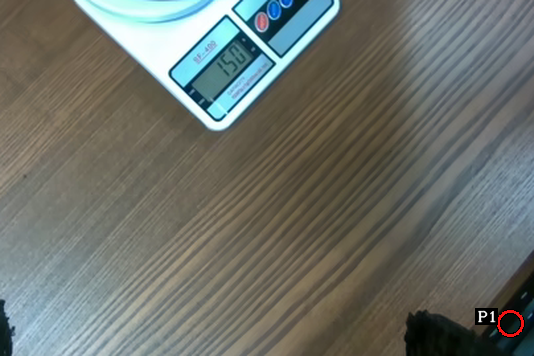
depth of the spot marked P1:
339 mm.
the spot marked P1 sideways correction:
232 mm to the right.
